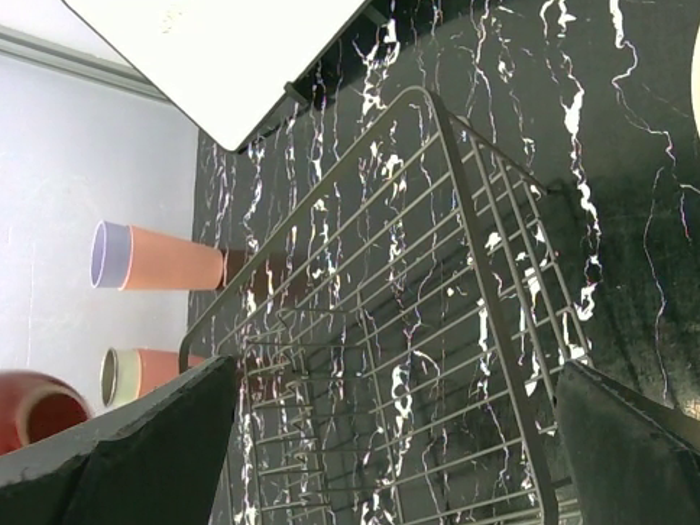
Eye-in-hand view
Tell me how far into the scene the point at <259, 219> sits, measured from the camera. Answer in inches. 29.2 inches
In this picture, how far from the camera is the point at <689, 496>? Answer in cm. 7.3 centimeters
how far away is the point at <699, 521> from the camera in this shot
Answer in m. 0.071 meters
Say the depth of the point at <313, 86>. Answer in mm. 670 millimeters
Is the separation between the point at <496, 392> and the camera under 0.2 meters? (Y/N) N
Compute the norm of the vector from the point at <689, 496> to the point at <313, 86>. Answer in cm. 64.7 centimeters
